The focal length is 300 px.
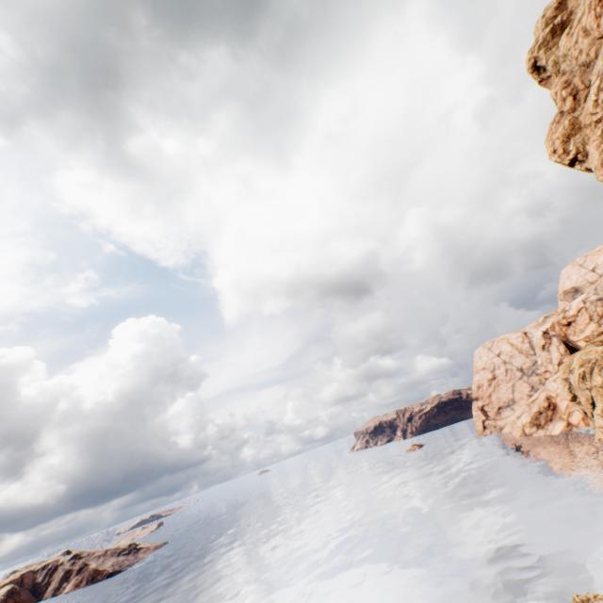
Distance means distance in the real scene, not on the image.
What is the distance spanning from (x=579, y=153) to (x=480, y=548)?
4209 centimetres

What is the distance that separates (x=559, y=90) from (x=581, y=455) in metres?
61.0

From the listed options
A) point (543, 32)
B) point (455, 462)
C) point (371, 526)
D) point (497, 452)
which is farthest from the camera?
point (455, 462)

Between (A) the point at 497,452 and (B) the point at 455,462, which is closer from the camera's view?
(A) the point at 497,452

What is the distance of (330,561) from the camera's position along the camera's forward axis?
47406 millimetres

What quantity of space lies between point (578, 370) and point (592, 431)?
1264 cm

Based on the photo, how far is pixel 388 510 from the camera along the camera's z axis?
200ft

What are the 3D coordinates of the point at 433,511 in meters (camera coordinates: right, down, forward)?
(22.79, 36.09, 51.91)

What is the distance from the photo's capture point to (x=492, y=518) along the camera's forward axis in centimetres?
4181

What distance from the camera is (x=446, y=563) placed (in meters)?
35.2

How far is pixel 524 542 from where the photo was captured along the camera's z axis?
3378 cm

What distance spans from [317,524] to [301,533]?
4.63 metres

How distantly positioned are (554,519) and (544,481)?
13878 mm

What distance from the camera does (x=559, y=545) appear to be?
3114cm

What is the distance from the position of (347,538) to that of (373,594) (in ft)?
71.1

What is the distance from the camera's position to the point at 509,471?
189ft

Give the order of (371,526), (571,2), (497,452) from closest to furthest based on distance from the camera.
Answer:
1. (571,2)
2. (371,526)
3. (497,452)

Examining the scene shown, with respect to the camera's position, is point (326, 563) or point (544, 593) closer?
point (544, 593)

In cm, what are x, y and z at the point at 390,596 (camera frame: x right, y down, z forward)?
(972, 3224, 3291)

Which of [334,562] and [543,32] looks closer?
[543,32]

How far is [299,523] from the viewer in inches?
2975

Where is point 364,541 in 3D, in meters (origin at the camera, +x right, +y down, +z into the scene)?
(10.42, 39.89, 50.16)

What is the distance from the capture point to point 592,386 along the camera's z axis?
5822 cm
